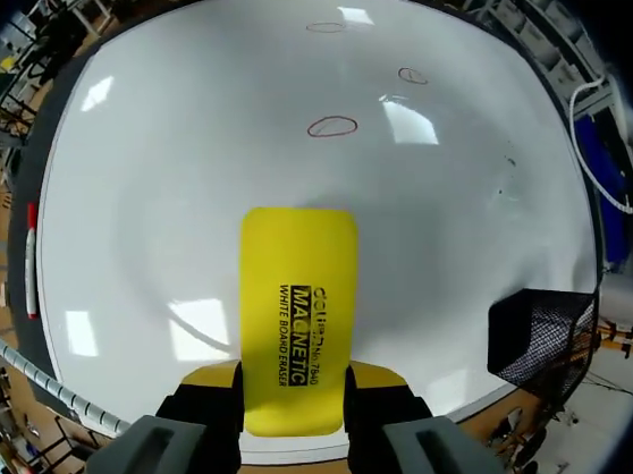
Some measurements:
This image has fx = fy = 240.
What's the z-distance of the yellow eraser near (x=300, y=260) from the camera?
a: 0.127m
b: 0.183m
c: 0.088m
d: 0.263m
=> c
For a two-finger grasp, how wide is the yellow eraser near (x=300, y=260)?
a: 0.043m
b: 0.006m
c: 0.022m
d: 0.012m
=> a
